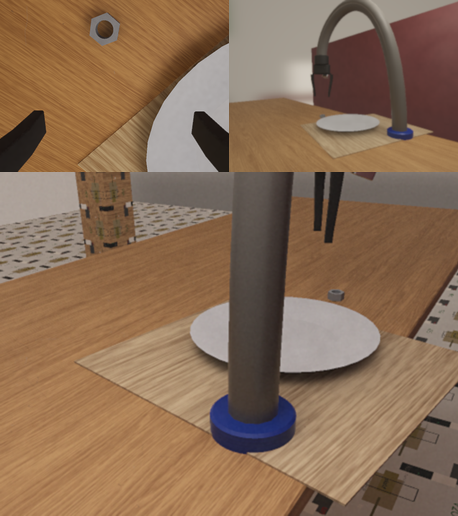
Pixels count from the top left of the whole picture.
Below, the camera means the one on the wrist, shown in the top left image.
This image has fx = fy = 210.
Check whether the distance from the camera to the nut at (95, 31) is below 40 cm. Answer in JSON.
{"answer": true}
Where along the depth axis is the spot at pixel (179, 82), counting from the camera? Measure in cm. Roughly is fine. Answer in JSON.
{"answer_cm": 19}
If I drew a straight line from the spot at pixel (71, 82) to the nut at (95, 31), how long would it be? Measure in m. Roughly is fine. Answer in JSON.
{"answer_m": 0.06}
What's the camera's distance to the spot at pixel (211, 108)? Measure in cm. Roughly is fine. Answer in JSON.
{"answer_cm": 22}
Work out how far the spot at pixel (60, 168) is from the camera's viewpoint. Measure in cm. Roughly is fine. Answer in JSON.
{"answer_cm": 26}
